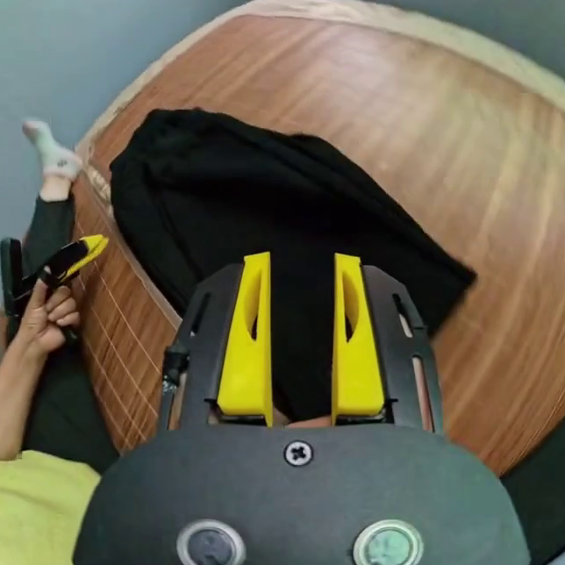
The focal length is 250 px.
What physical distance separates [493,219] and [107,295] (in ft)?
1.848

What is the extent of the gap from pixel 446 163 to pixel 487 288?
160mm

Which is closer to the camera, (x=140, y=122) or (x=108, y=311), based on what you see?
(x=108, y=311)

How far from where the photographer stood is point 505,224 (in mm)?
204

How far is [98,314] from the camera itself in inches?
14.13

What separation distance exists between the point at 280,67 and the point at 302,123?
18.7 cm

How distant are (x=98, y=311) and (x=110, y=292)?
0.049m

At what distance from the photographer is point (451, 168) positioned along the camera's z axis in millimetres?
236

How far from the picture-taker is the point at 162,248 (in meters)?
0.318

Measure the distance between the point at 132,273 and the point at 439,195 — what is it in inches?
17.14

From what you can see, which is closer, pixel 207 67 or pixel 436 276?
pixel 436 276

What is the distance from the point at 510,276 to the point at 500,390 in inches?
4.78

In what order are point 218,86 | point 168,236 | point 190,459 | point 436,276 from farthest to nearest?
point 218,86 → point 168,236 → point 436,276 → point 190,459

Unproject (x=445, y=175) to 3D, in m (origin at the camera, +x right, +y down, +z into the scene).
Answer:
(0.196, -0.128, 0.238)

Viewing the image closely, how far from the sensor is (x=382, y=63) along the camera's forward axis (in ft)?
0.988

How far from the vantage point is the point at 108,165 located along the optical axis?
44.8cm

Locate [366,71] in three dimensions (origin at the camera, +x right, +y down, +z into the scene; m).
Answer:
(0.139, -0.358, 0.306)

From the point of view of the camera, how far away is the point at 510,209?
0.669 feet

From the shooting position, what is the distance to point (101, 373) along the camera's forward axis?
337 millimetres

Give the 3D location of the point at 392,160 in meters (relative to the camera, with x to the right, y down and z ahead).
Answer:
(0.136, -0.151, 0.261)

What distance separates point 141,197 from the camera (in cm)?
35.7

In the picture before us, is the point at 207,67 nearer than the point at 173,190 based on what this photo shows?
No

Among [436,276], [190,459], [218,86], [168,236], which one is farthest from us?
[218,86]
